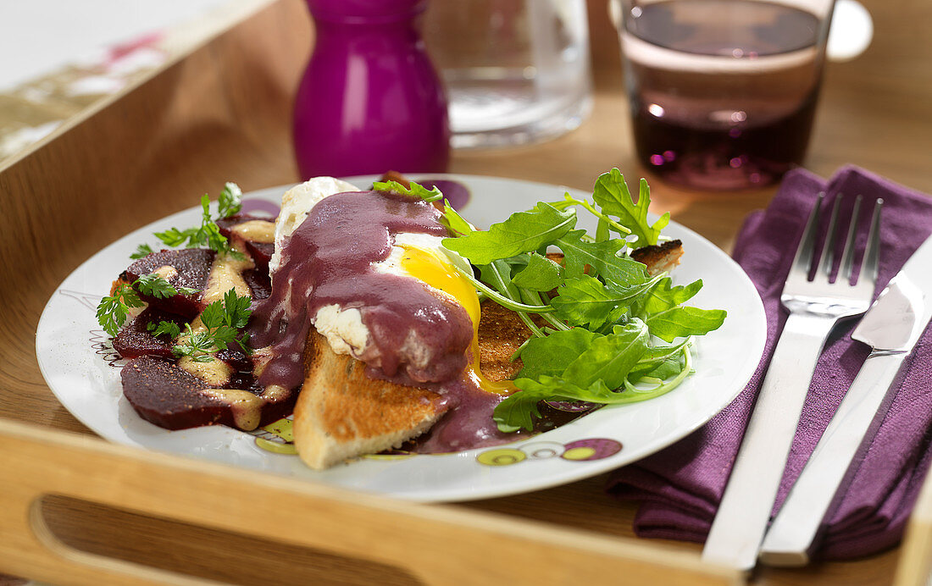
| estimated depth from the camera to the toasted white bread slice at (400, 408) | 51cm |
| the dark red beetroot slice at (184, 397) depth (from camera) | 51cm |
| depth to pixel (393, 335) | 51cm |
